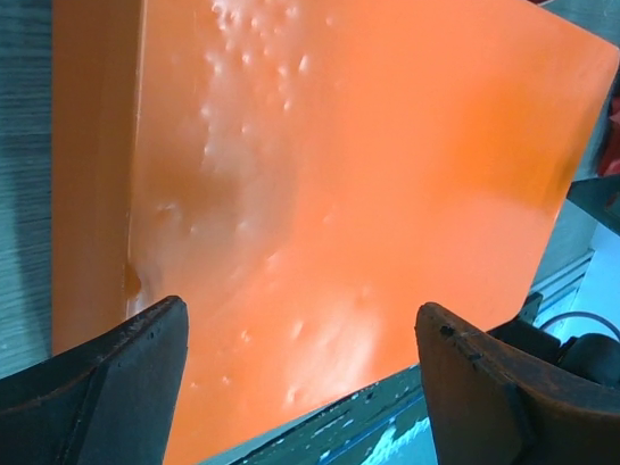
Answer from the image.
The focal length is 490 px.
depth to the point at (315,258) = 19.4 centimetres
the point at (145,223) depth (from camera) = 13.7 centimetres
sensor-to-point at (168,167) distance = 13.5 centimetres
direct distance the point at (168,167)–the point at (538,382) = 10.3 centimetres
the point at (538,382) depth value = 7.9 centimetres
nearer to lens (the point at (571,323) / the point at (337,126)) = the point at (337,126)
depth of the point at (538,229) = 33.8 centimetres
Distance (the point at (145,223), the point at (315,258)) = 7.5 centimetres
